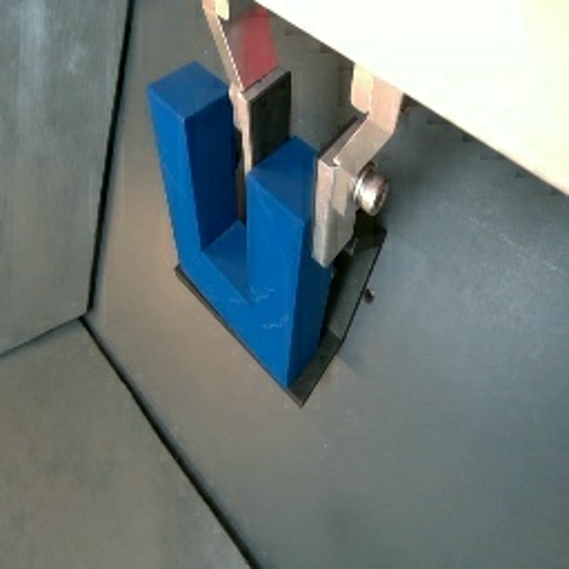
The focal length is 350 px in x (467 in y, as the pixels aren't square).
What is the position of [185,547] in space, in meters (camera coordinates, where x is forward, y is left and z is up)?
(0.295, 0.080, -0.170)

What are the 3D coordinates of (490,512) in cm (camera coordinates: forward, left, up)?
(18.7, -11.5, -9.3)

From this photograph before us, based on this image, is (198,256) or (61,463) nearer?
(198,256)

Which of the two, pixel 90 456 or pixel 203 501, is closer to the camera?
pixel 203 501

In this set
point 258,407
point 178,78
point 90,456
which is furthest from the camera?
point 90,456

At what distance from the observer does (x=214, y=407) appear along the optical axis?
30.0cm

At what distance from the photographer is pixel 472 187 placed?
175 mm

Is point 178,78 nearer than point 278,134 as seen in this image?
No

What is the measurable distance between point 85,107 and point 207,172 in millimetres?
212

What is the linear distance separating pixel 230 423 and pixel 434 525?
0.526 ft

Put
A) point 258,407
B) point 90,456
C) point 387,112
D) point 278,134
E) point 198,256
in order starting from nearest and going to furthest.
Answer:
point 387,112 → point 278,134 → point 198,256 → point 258,407 → point 90,456

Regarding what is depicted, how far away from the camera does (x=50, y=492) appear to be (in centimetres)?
32.9

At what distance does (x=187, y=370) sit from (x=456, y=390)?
0.219 metres

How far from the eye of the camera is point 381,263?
20.5cm

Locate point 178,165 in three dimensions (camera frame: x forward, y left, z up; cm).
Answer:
(17.6, 5.1, 4.5)

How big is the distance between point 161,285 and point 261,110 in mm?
221

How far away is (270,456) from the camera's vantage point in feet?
0.887

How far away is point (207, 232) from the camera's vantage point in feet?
0.653

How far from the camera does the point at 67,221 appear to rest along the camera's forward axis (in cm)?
35.1

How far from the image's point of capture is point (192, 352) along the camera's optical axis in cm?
30.8

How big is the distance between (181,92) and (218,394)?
0.190 metres

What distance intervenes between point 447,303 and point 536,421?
2.32 inches

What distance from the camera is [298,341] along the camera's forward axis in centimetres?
18.1
